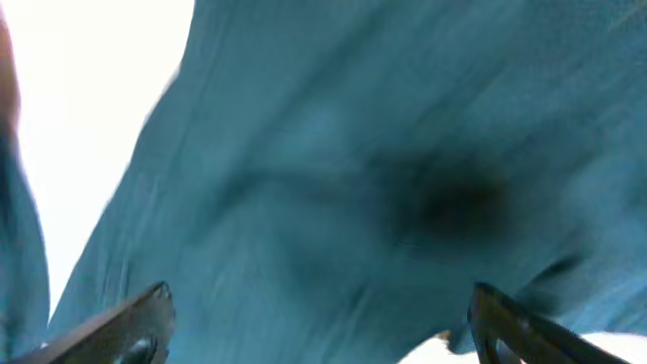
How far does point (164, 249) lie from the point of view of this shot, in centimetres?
21.0 centimetres
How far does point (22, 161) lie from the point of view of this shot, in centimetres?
18.2 centimetres
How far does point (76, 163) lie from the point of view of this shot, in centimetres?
19.0 centimetres
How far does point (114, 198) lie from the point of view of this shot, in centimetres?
20.0 centimetres
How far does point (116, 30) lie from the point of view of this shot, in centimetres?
17.9 centimetres
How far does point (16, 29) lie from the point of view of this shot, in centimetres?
16.7 centimetres
